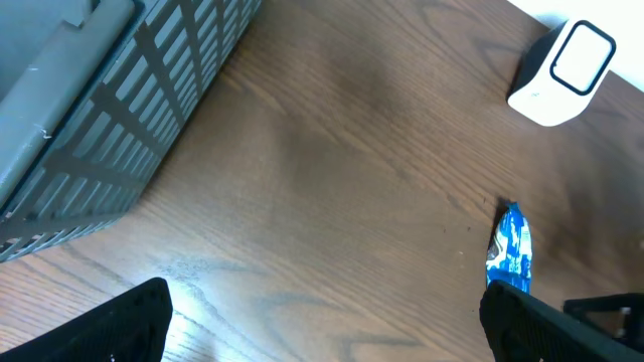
The blue packet: how far in front of the fingers, along the direction the hand points (centimetres)? Digits only. -> 27.5
Is the blue packet right of the gripper or left of it? -> right
